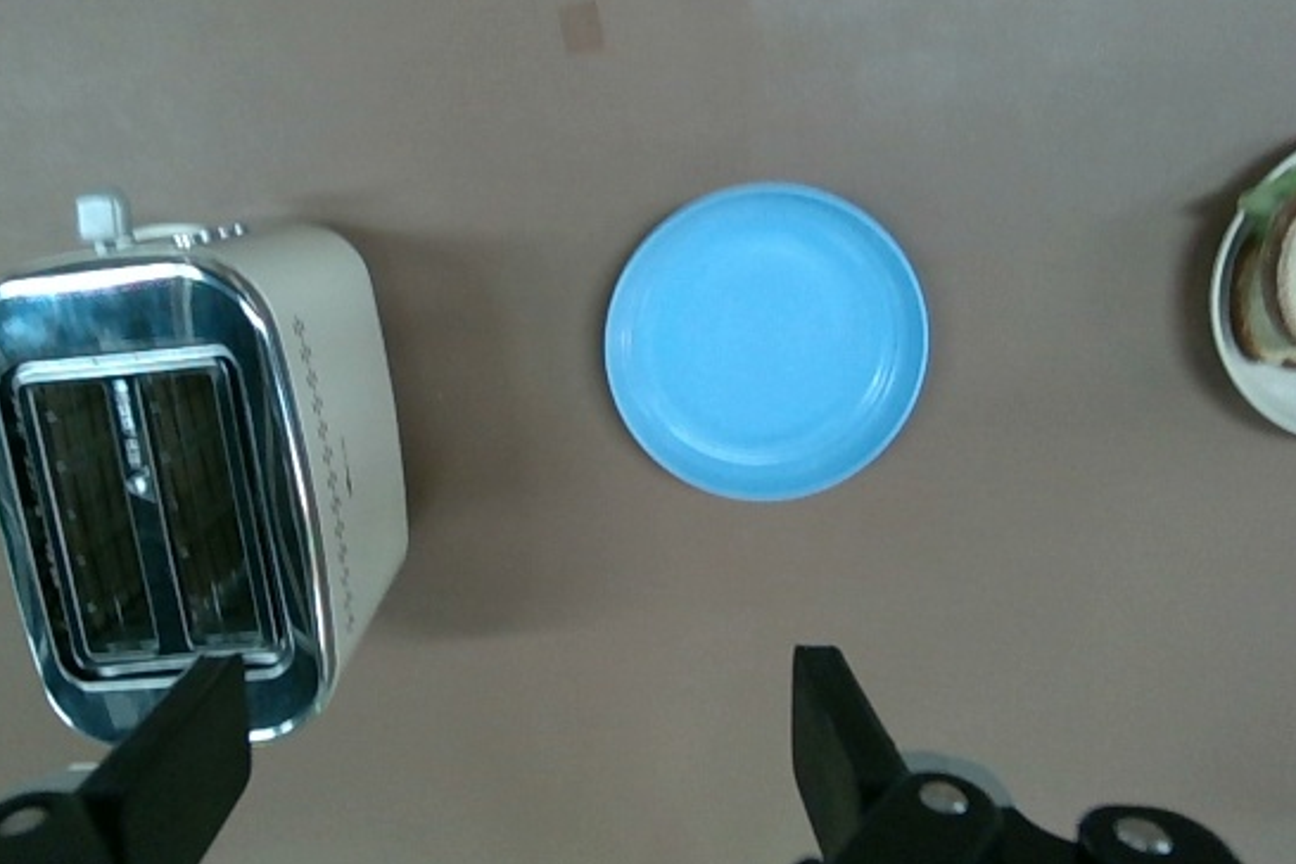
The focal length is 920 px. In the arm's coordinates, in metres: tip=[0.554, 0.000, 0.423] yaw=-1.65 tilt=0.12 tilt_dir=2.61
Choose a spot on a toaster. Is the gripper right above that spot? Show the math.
Toaster: at (183, 385)
Where the gripper would land: (604, 281)
Error right in the picture ≈ -0.197 m
Error up in the picture ≈ -0.022 m
Picture right, in the arm's axes = (cos(yaw), sin(yaw)) = (cos(-1.65), sin(-1.65)) = (-0.079, -0.997)
Picture up, in the arm's axes = (-sin(yaw), cos(yaw)) = (0.997, -0.079)
Move = error right · picture right + error up · picture up = -0.197 · (-0.079, -0.997) + (-0.022) · (0.997, -0.079) = (-0.006, 0.198) m
Goal = tip + move = (0.554, 0.000) + (-0.006, 0.198) = (0.548, 0.198) m
Length of the move = √((-0.006)² + 0.198²) = 0.198 m
Lined up (within 0.02 m)? 0.198 ≥ 0.02, so no
